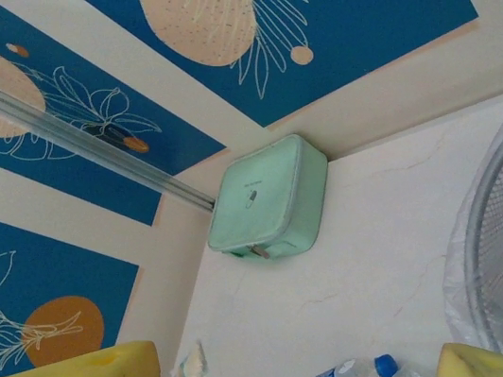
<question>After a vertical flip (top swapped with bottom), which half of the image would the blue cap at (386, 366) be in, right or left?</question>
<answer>right</answer>
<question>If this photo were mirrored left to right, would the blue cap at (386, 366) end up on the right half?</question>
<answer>no</answer>
